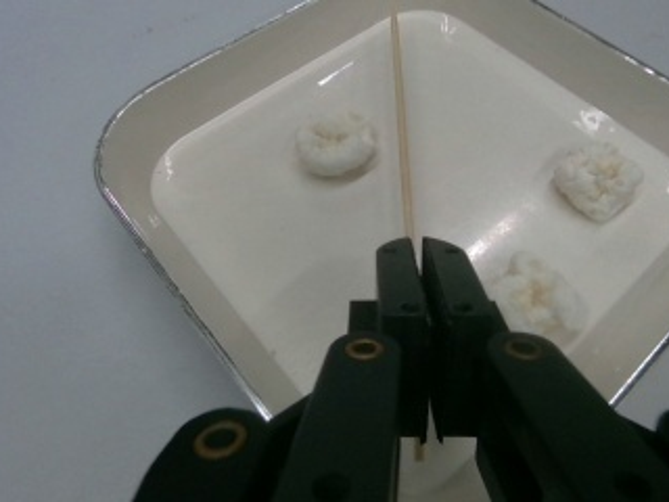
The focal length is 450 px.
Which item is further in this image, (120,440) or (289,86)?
(289,86)

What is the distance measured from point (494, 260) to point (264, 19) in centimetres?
13.4

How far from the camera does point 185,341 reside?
12.2cm

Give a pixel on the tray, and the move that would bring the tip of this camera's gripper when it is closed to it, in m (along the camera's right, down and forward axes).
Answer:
(124,176), offset (-0.080, -0.028, 0.024)

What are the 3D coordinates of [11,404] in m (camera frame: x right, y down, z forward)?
(-0.080, 0.038, 0.118)

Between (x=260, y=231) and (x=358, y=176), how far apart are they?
0.035 metres

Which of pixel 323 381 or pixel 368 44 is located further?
pixel 368 44

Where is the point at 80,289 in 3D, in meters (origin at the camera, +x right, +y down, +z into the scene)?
(-0.071, 0.011, 0.132)

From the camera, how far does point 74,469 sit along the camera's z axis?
10.9 centimetres

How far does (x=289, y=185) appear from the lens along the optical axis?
0.142 m

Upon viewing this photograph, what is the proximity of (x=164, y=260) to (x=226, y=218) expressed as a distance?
0.076ft

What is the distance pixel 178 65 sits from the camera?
0.571 ft

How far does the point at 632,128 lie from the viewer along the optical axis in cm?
14.1

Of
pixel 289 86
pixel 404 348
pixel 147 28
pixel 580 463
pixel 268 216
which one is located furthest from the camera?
pixel 147 28

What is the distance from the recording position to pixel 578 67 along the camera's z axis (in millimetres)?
147

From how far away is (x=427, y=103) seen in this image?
0.154 meters

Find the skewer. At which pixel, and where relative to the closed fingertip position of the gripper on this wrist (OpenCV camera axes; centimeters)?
(402, 126), offset (0.4, -4.8, 3.9)

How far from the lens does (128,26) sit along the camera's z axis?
188 mm
